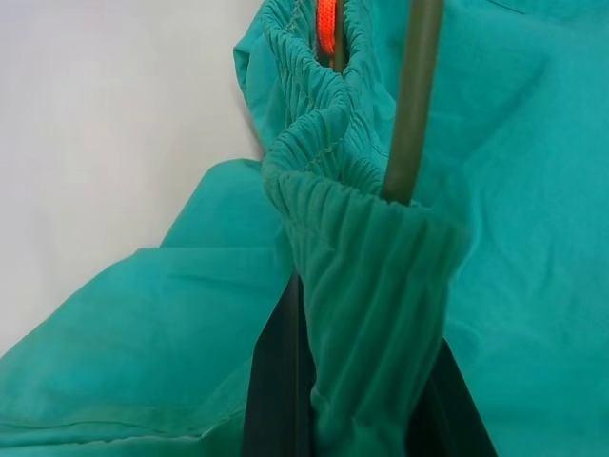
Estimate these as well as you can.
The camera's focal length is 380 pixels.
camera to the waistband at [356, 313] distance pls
5.9cm.

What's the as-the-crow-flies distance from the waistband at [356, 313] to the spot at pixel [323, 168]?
3.3cm.

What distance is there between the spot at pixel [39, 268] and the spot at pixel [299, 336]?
17.7cm.

